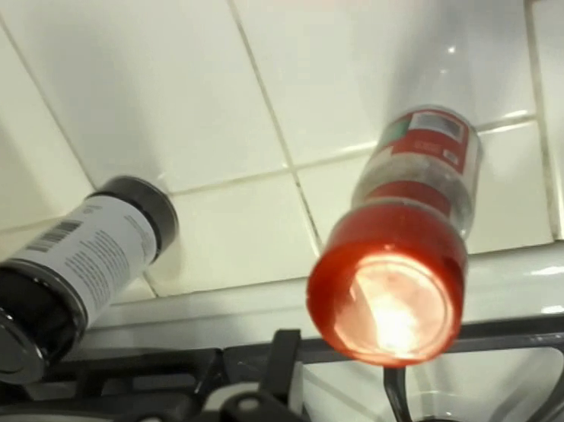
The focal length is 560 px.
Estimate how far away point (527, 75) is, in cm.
22.2
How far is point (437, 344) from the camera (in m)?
0.148
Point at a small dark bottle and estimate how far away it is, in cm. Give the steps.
Location: (80, 265)
Opposite edges: (34, 239), (96, 319)
Size in pixels = √((96 - 34)² + (319 - 239)²) = 101 px
True size ≈ 4.2 cm
Depth = focal length · true size / size in pixels = 560 · 4.2 / 101 = 23.3 cm
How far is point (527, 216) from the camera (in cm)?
25.6
